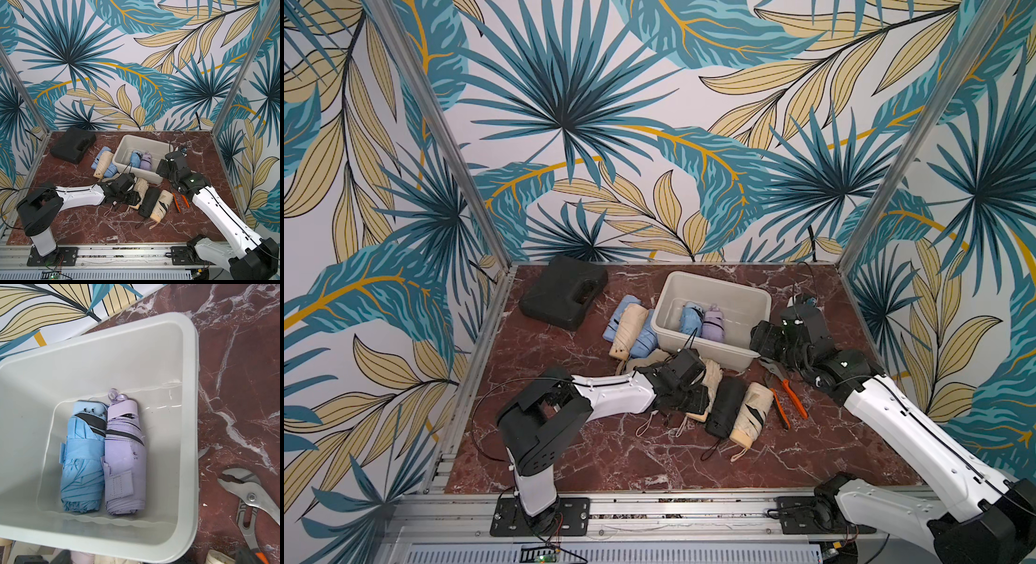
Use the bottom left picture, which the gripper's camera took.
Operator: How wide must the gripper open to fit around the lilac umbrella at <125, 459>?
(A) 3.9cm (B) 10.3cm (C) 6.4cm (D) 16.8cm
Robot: (C) 6.4cm
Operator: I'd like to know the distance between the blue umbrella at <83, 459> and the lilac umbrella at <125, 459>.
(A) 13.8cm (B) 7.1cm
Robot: (B) 7.1cm
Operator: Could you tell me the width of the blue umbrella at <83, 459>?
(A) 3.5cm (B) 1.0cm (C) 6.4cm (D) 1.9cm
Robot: (C) 6.4cm
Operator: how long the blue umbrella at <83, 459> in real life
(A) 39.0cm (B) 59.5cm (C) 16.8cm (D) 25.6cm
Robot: (C) 16.8cm
